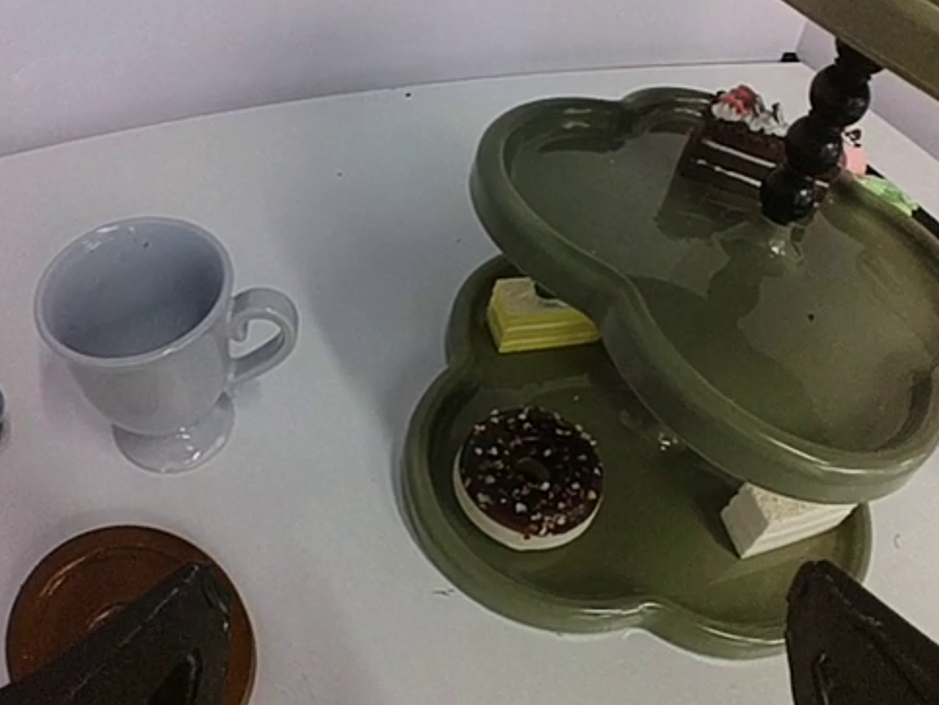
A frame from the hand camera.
**The pale bluish cup lands on which side, right or left, if the image is flipped top-to-bottom?**
Left

**If the pale bluish cup were shoved to the right across the picture, would it head toward the middle or the edge?**
The middle

